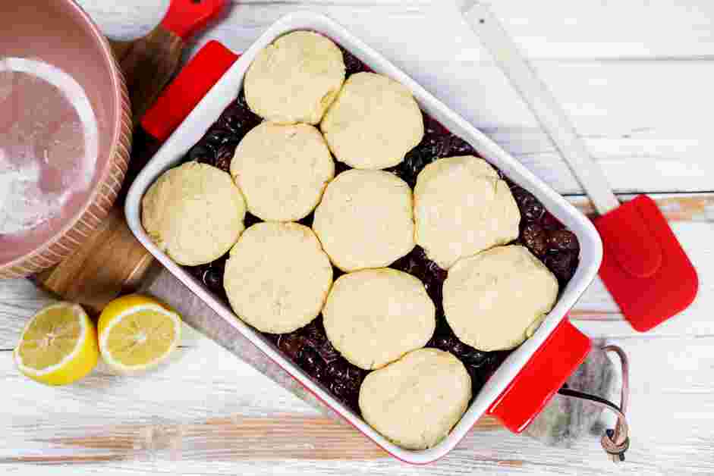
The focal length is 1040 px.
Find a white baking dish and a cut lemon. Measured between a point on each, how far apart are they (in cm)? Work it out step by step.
White baking dish: pixel (459, 129), depth ≈ 73.9 cm
Cut lemon: pixel (58, 345), depth ≈ 77.5 cm
Difference across the image ≈ 33.4 cm
Depth difference = 77.5 - 73.9 = 3.6 cm
Straight-line distance = sqrt(difference across the image^2 + depth difference^2) = sqrt(33.4^2 + 3.6^2) = 33.6 cm
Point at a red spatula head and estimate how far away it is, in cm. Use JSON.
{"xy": [644, 264], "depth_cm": 78.8}
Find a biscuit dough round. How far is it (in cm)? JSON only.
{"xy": [463, 208], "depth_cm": 71.9}
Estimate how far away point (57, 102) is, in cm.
76.6
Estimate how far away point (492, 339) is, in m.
0.72
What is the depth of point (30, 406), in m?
0.83
